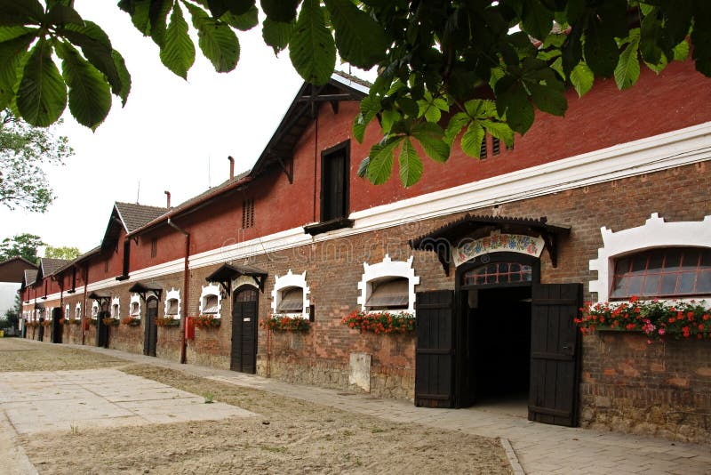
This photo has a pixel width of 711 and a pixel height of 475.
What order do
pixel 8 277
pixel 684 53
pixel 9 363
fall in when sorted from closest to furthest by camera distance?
pixel 684 53 → pixel 9 363 → pixel 8 277

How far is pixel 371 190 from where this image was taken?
12945mm

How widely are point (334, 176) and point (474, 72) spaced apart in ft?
38.1

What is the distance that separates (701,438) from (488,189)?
15.7 feet

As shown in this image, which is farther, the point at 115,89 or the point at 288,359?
the point at 288,359

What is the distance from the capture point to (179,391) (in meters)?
12.3

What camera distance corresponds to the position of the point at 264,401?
11.3 m

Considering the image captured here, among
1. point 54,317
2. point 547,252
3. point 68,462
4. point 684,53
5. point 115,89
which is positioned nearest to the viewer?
point 115,89

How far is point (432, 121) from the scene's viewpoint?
11.2ft

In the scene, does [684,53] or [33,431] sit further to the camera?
[33,431]

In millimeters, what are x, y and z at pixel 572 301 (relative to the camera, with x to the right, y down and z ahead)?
(3013, 893, 8609)

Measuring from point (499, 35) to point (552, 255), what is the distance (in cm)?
683

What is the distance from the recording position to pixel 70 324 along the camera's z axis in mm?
37750

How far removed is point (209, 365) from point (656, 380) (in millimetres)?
14389

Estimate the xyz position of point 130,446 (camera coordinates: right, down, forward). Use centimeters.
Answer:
(-256, 237, 705)

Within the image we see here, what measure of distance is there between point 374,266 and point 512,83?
990cm

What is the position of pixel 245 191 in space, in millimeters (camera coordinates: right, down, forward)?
(-3185, -1328, 18016)

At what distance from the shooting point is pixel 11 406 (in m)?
9.95

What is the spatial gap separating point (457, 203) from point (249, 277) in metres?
8.08

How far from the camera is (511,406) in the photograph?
34.4 ft

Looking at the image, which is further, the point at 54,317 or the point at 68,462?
the point at 54,317

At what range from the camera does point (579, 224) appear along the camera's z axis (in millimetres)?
8766

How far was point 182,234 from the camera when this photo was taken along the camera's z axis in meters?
22.3
